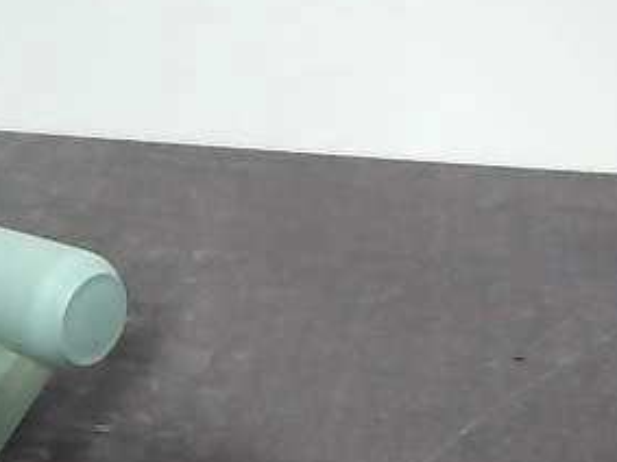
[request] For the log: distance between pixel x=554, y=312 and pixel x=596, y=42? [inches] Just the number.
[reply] 10.3
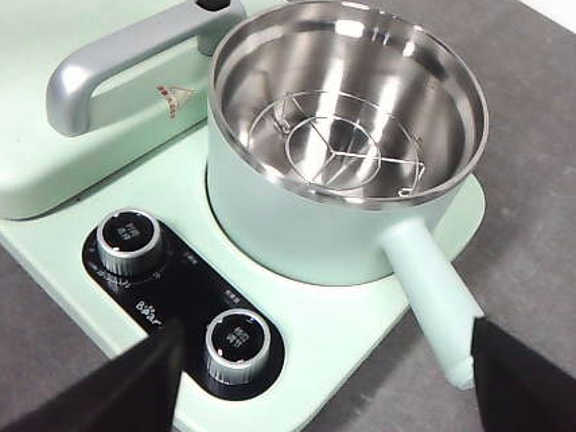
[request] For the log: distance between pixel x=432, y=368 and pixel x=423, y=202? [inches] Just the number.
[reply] 5.8
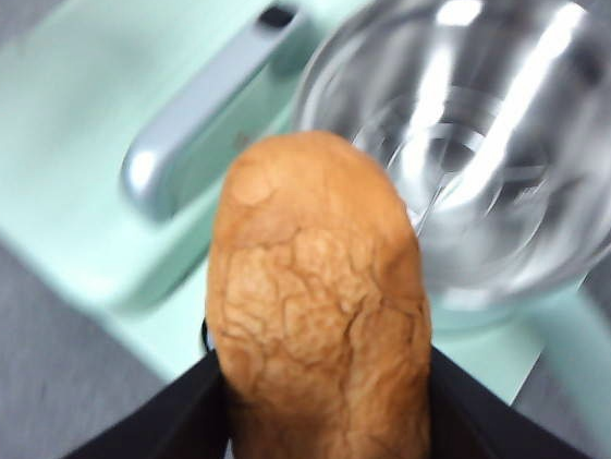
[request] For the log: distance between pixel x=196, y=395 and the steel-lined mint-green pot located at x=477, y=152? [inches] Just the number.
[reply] 8.5
